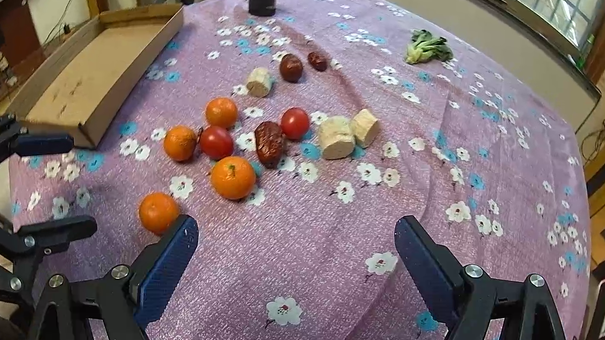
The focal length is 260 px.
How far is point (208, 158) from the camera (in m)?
0.236
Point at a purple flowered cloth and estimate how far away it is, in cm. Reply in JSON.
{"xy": [296, 298], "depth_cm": 16.5}
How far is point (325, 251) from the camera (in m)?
0.190
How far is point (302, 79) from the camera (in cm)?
33.2
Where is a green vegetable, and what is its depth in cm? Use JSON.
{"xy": [425, 48], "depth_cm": 41.2}
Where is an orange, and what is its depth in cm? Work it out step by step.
Location: (233, 175)
Edges: (217, 162), (249, 193)
Size in pixels = √((249 - 217)² + (193 - 162)²) = 45 px
Physical size ≈ 3.6 cm
Depth = focal length · physical size / size in pixels = 260 · 3.6 / 45 = 20.8 cm
